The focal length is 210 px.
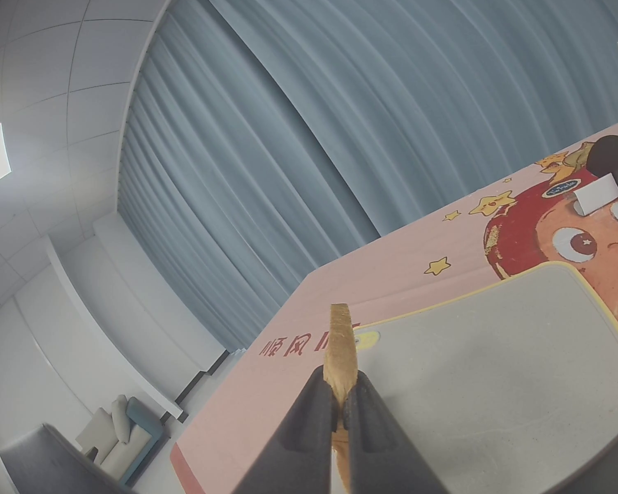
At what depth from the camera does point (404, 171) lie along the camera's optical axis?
2.717 ft

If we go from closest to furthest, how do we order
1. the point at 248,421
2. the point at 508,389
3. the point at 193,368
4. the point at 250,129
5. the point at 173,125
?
the point at 508,389 < the point at 248,421 < the point at 250,129 < the point at 173,125 < the point at 193,368

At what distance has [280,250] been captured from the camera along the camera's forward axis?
4.601ft

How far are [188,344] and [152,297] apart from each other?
841 millimetres

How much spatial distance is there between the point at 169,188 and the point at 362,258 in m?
1.923

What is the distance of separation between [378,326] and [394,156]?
808 mm

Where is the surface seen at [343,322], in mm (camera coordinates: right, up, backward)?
(17, -39, -106)

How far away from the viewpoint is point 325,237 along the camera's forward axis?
1154 millimetres

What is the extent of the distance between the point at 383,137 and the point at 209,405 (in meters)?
1.024

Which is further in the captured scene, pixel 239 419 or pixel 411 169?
pixel 411 169

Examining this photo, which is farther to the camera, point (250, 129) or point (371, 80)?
point (250, 129)

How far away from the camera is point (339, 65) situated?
763 mm

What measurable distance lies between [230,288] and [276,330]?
1.659m

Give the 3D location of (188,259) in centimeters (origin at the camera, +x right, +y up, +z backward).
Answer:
(-125.2, -11.3, -210.0)

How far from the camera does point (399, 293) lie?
0.850 ft

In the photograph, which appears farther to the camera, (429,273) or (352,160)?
(352,160)

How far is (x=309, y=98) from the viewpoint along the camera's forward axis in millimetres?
870

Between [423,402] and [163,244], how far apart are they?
2805mm

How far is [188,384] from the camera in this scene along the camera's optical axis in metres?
2.676

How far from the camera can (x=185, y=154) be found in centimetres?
141.8

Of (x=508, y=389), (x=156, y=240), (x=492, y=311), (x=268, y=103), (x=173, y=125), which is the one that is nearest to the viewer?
(x=508, y=389)

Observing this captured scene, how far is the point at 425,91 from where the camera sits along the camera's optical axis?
0.645m

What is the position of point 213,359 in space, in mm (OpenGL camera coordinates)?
(-1467, -1640, -2858)
